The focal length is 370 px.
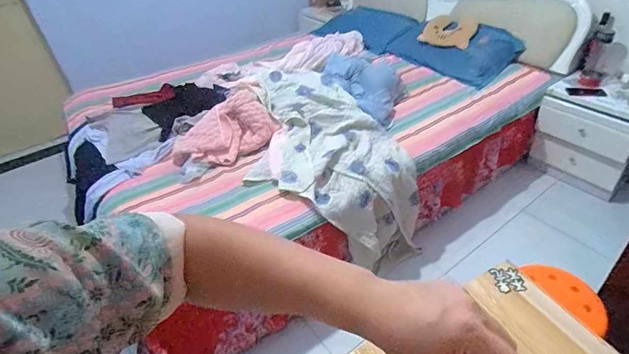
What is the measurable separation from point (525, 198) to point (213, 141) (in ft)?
5.09

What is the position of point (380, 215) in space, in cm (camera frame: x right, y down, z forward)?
(25.4, 14.7, 142.7)

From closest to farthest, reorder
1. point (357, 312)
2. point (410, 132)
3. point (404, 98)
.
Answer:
1. point (357, 312)
2. point (410, 132)
3. point (404, 98)

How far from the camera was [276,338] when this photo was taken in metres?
1.46

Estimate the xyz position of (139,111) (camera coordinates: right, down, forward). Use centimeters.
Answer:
(-84.3, -32.2, 183.5)

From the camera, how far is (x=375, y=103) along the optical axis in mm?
1649

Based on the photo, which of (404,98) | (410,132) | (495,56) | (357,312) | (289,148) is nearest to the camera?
(357,312)

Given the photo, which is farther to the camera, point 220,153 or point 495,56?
point 495,56

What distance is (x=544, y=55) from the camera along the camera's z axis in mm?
1961

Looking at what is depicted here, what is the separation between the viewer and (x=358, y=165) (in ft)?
4.59

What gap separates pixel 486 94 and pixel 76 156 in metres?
1.93

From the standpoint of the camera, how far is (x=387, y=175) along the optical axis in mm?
1429

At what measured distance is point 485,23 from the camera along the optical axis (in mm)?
2074

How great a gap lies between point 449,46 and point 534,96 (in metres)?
0.56

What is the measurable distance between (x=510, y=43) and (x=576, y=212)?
3.111ft

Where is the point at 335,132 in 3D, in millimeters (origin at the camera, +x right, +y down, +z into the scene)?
(86, -180, 1482)

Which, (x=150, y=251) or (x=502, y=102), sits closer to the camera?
(x=150, y=251)

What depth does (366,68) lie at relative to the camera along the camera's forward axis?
5.849 feet

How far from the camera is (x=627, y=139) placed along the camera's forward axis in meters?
1.71

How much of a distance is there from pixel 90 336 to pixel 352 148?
1244 mm

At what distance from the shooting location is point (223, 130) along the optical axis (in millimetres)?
1513

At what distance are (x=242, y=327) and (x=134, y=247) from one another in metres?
1.15
